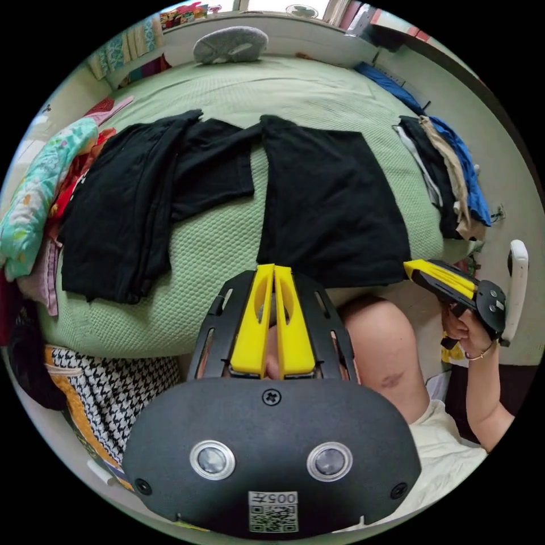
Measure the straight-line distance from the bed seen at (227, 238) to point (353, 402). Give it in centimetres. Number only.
23.9
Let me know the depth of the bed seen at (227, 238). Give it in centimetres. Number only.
23.4
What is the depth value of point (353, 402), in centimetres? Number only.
4.3
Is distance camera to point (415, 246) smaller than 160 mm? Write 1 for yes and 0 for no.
0
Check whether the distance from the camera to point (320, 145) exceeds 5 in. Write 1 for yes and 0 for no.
1
